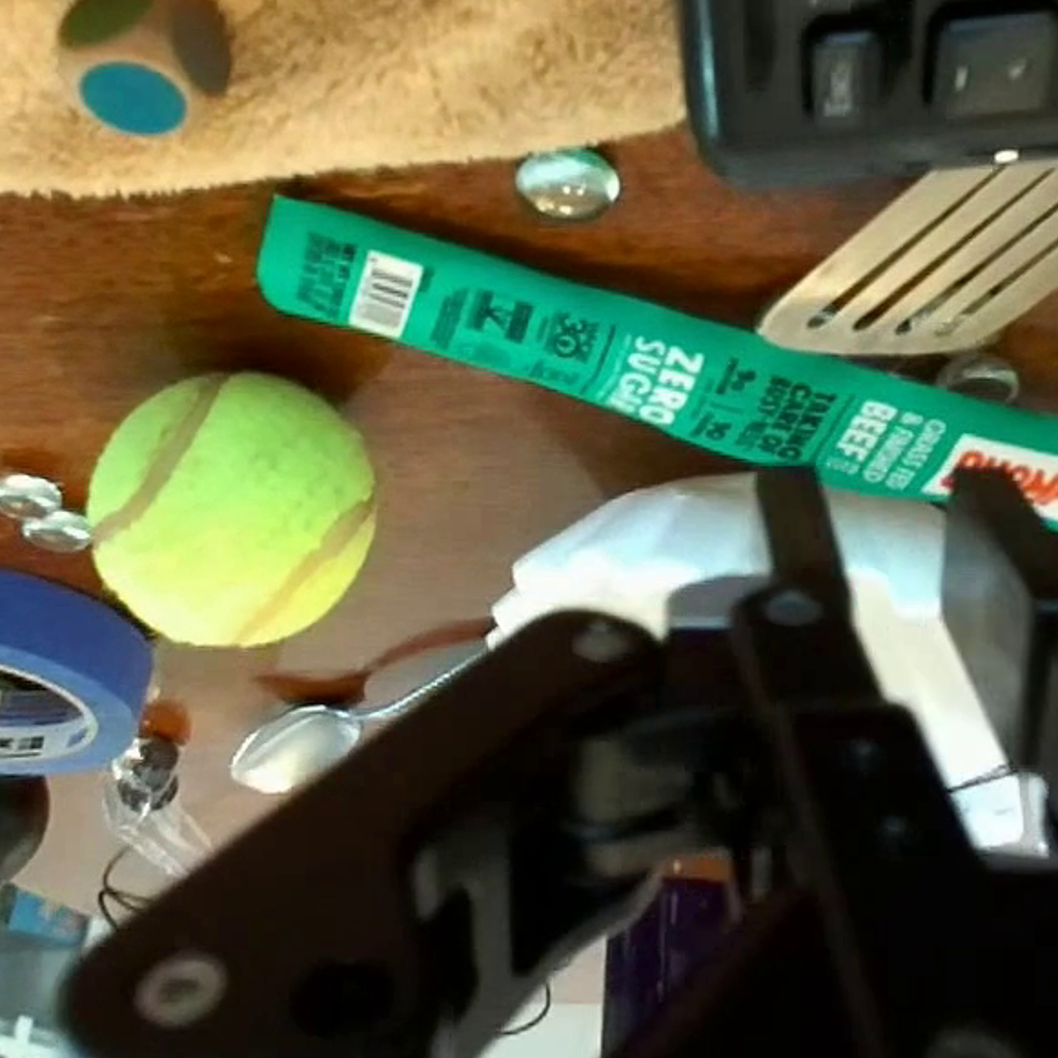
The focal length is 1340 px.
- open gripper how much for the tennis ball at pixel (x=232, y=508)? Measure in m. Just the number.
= 0.063
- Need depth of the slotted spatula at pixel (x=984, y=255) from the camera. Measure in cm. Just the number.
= 24.2
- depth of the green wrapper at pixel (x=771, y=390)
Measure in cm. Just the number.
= 28.8
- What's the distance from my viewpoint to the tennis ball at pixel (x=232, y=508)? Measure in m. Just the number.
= 0.283
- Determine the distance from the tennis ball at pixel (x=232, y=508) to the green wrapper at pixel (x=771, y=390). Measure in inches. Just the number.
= 4.6
